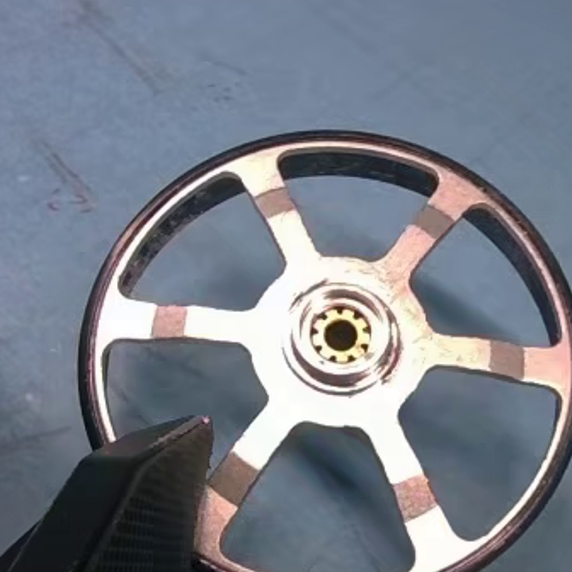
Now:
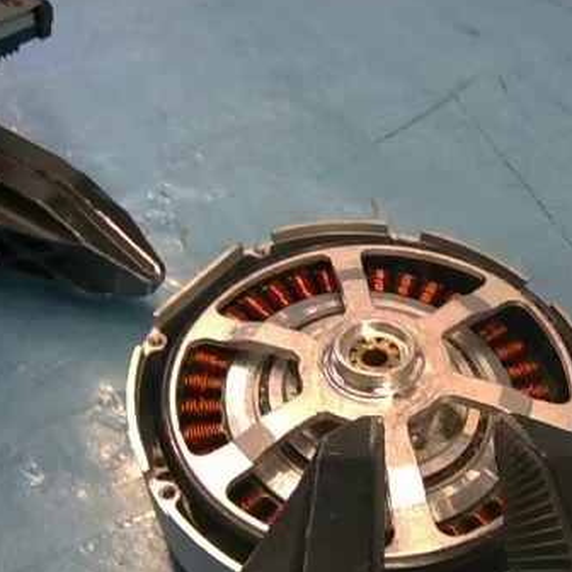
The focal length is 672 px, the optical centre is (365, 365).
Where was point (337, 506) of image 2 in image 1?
on the gripper
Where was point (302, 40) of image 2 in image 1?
out of view
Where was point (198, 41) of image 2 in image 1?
out of view
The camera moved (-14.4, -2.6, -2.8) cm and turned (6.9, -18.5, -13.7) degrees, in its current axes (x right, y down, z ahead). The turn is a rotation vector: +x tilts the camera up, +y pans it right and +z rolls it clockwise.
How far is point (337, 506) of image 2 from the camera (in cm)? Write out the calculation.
In image 1: it moves with the camera, so can't triangulate
Estimated depth ≈ 7.6 cm
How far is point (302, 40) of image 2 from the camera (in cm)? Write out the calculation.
In image 1: out of view, so can't triangulate
Estimated depth ≈ 28.0 cm
